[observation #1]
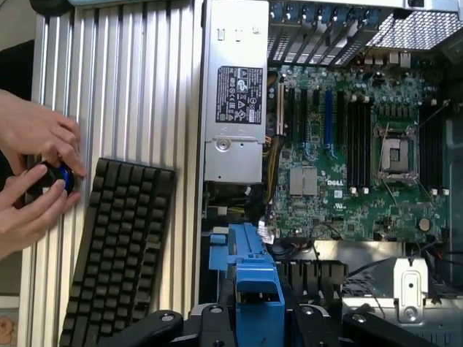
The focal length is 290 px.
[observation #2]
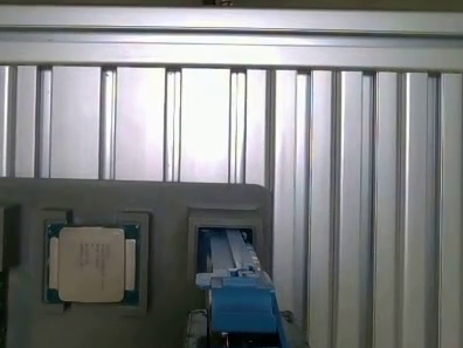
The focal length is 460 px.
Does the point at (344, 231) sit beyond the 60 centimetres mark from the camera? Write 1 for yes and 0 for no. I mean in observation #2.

0

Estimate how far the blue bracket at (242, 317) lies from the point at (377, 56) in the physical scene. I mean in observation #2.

Approximately 21.9 centimetres.

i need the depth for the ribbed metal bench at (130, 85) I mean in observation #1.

Approximately 48.4 centimetres.

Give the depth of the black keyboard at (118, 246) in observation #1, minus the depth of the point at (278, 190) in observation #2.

15.8 centimetres.

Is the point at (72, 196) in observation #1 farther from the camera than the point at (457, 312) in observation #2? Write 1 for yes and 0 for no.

1

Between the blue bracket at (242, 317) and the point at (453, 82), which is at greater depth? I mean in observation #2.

The point at (453, 82).

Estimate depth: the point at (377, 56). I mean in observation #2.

Approximately 28.3 centimetres.

